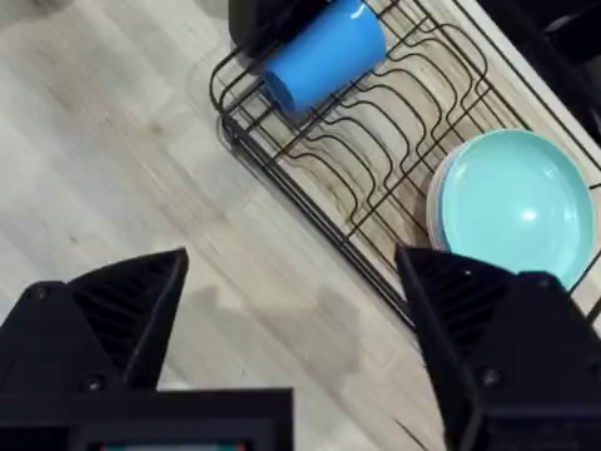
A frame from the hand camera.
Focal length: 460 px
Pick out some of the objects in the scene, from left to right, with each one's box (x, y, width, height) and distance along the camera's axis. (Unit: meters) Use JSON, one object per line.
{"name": "blue plastic cup", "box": [264, 0, 122, 114], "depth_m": 0.415}
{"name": "turquoise plate", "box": [441, 130, 154, 158], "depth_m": 0.477}

